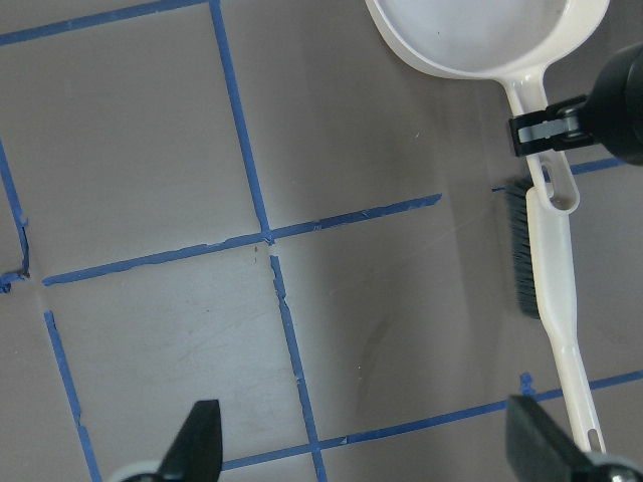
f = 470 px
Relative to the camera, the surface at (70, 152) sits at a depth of 18.2in.
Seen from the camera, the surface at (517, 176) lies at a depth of 19.0in.
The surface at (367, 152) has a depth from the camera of 18.7in.
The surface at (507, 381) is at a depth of 20.1in.
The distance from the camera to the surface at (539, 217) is 16.4in.
